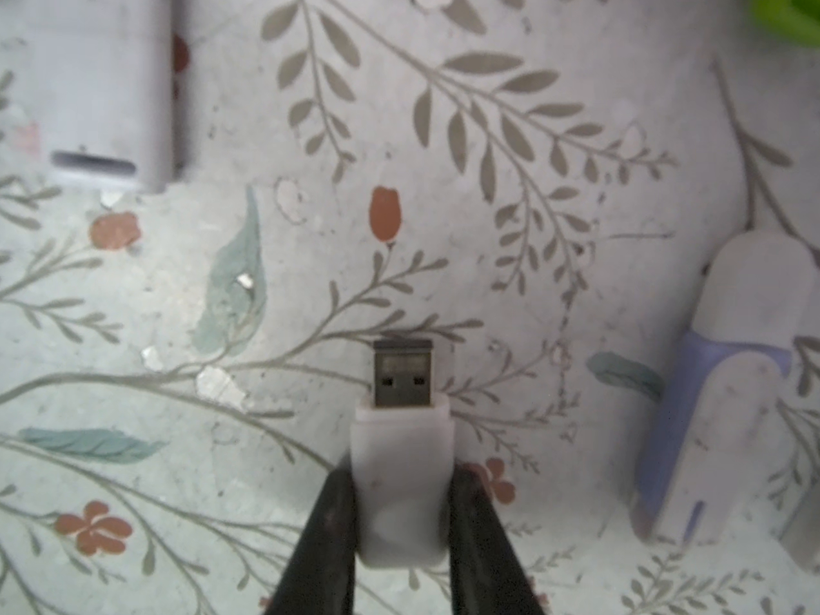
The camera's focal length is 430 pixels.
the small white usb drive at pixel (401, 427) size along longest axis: 4.9 centimeters
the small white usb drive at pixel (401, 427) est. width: 2.1 centimeters
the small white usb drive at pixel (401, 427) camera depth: 8.7 centimeters
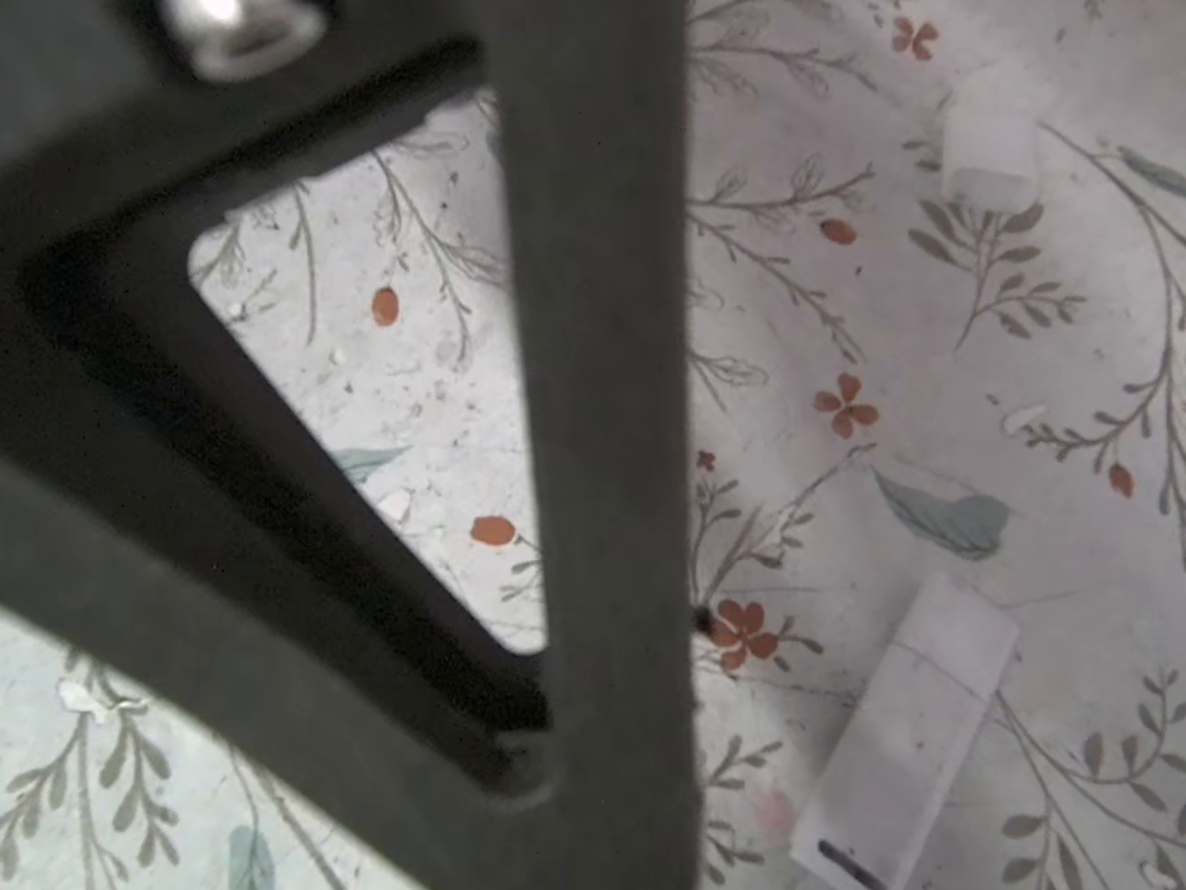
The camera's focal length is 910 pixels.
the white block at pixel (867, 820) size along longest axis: 5.5 centimeters
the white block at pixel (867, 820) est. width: 2.0 centimeters
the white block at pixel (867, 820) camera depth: 15.3 centimeters
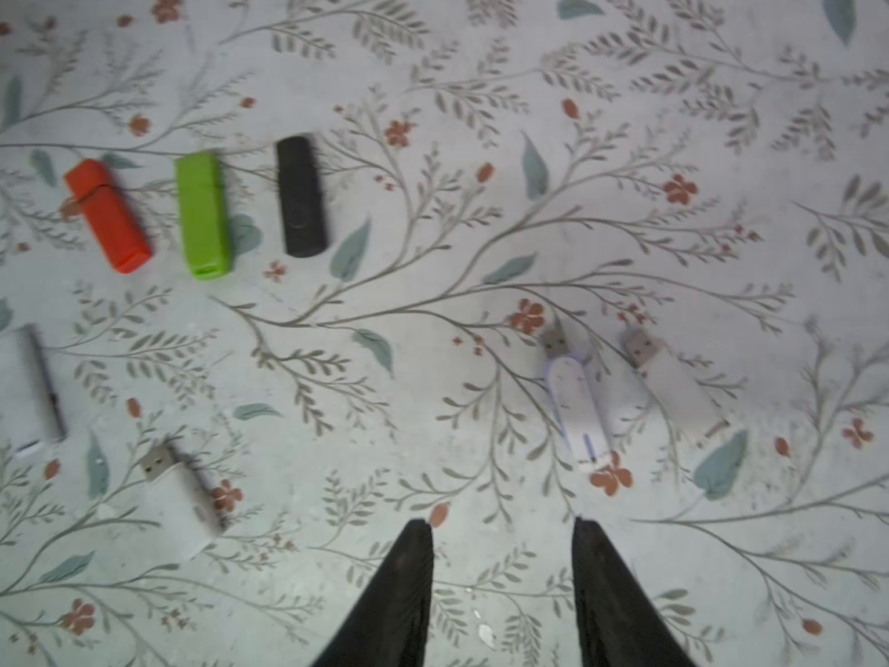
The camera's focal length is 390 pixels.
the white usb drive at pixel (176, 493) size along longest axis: 5.2 centimeters
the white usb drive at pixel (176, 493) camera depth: 18.1 centimeters
